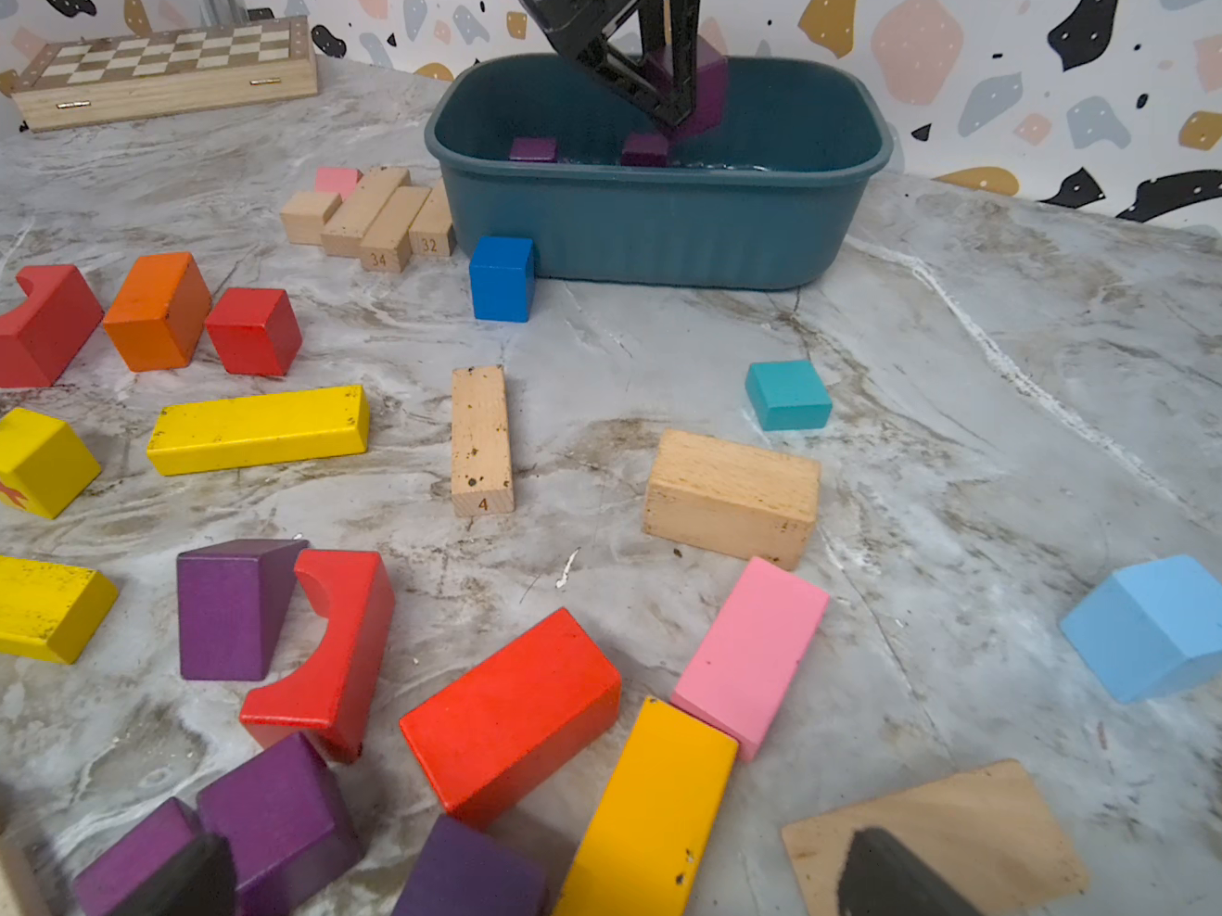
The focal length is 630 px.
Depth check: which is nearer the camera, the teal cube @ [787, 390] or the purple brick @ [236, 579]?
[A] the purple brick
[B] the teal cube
A

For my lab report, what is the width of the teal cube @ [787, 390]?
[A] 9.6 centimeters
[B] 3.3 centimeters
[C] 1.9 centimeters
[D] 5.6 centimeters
B

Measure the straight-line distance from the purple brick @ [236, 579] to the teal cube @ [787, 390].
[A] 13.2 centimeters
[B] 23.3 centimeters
B

